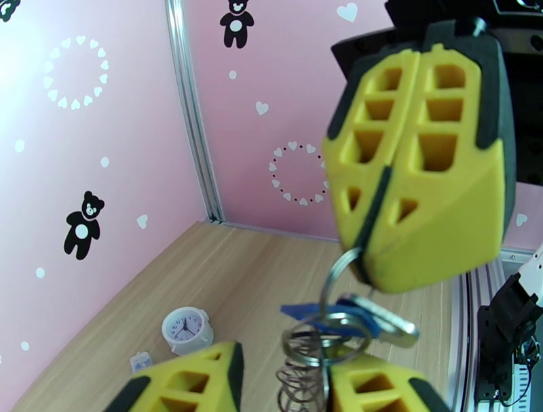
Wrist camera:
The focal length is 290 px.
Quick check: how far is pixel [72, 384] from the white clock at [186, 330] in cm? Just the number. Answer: 29.0
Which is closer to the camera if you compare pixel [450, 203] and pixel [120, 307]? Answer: pixel [450, 203]
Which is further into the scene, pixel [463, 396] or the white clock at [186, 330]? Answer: white clock at [186, 330]
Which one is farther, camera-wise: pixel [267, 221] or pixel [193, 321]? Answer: pixel [267, 221]
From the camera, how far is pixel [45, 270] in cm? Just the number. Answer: 41.4
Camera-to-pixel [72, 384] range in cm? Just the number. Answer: 34.4
